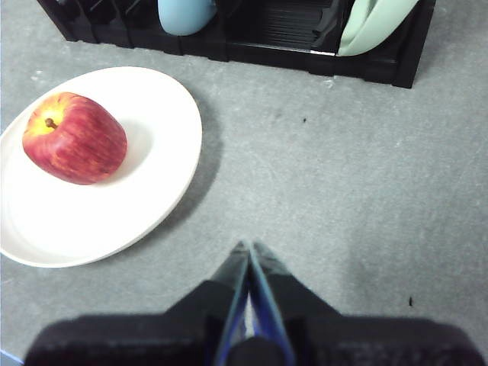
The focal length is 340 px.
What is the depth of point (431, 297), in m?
0.221
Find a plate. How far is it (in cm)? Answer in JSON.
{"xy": [59, 223], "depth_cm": 28.8}
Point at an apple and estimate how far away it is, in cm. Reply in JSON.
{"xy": [73, 139], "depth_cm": 25.4}
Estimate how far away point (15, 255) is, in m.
0.260
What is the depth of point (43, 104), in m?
0.269
